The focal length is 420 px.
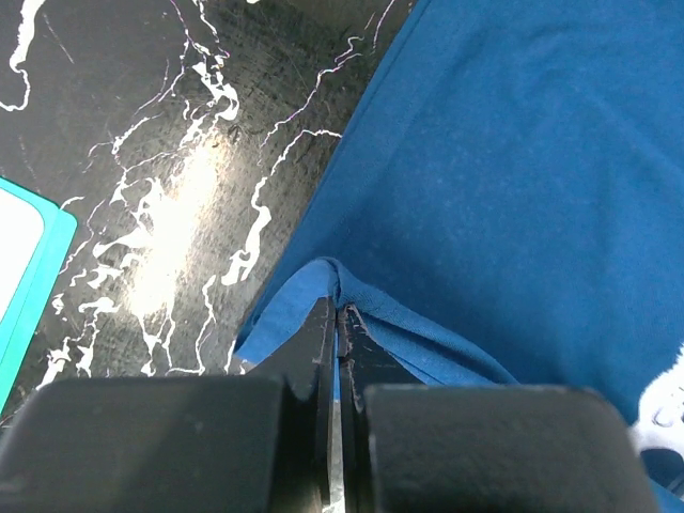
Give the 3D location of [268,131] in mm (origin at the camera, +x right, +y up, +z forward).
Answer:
(-40, 69, 223)

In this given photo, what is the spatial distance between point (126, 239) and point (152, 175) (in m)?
0.041

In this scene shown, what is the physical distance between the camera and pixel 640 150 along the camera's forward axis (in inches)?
9.26

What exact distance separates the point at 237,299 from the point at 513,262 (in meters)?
0.168

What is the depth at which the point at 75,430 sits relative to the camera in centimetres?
3.2

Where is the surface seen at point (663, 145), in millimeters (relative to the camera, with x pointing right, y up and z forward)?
(183, 66, 235)

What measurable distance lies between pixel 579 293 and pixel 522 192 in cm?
7.7

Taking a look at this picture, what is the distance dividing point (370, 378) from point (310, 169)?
16.8cm

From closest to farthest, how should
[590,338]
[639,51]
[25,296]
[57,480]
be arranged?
[57,480] → [639,51] → [25,296] → [590,338]

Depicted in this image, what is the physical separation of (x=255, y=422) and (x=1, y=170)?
0.263m

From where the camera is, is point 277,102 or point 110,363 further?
point 110,363

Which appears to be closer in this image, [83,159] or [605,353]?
[83,159]

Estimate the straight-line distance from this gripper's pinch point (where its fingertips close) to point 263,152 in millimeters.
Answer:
117

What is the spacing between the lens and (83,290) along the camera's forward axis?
0.242 meters

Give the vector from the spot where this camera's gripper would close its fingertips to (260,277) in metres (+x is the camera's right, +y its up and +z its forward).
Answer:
(-0.047, 0.009, 0.098)

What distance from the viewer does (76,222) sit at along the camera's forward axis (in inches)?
9.05

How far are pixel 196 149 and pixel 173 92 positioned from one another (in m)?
0.030

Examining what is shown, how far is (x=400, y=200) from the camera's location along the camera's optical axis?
0.237m

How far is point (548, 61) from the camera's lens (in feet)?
0.719

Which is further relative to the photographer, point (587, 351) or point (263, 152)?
point (587, 351)

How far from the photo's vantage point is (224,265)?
24.3 centimetres

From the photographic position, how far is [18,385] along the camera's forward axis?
25.8 cm

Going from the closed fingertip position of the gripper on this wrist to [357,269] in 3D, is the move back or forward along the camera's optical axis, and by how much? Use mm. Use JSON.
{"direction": "forward", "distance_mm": 97}

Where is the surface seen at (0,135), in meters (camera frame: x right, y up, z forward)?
(-0.178, 0.065, 0.214)

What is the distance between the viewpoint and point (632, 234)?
250mm

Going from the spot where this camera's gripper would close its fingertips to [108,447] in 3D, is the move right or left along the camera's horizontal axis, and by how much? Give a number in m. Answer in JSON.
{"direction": "left", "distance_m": 0.016}

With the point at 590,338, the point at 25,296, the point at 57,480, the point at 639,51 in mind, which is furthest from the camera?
the point at 590,338
